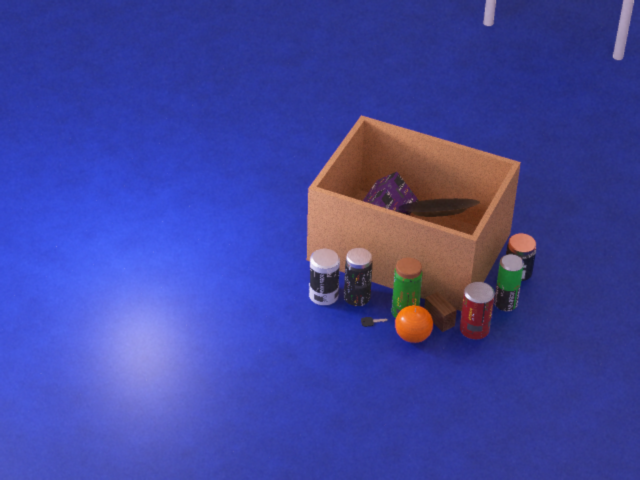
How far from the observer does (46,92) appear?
3953 mm

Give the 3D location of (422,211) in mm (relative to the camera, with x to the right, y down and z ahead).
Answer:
(238, -66, 3462)

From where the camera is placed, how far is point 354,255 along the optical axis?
331.3 centimetres

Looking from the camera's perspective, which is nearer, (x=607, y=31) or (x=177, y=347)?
(x=177, y=347)

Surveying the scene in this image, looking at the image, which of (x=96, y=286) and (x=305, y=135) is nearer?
(x=96, y=286)

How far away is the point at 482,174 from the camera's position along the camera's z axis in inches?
137.18

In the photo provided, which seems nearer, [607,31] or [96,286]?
[96,286]

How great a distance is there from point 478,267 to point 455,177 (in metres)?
0.281

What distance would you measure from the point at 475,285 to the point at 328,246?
37.2 cm

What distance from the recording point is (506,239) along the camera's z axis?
3.556 metres

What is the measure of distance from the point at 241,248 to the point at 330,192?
0.997ft

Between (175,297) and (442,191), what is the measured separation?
2.273ft

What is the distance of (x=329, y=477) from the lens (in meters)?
3.017

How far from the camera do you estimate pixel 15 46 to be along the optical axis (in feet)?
13.468

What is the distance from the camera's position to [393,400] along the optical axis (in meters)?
3.175

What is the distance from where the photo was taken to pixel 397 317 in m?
3.282

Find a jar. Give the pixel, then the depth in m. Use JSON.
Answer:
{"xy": [406, 284], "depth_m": 3.267}

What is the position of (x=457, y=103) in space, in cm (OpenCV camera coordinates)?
(36.5, -36.3, 395.8)
